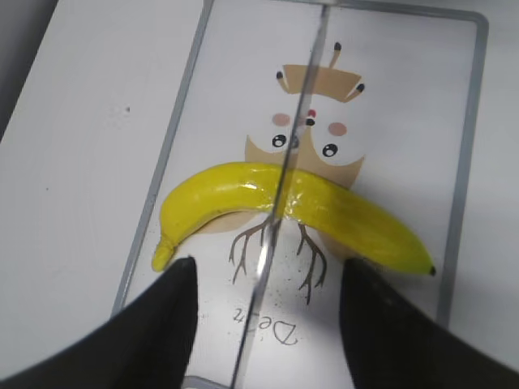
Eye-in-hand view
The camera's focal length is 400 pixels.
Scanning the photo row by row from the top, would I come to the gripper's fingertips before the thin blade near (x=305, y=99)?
No.

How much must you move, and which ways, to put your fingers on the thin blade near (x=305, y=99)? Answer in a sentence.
The move that takes the tool tip to the thin blade near (x=305, y=99), in its own frame, is 2.9 centimeters right, 2.5 centimeters up and 20.2 centimeters forward.

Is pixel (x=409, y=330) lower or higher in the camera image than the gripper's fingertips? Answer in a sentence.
Pixel (x=409, y=330) is lower in the camera image.

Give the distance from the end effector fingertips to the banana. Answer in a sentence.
The gap between the jaw tips and the banana is about 14.5 centimeters.

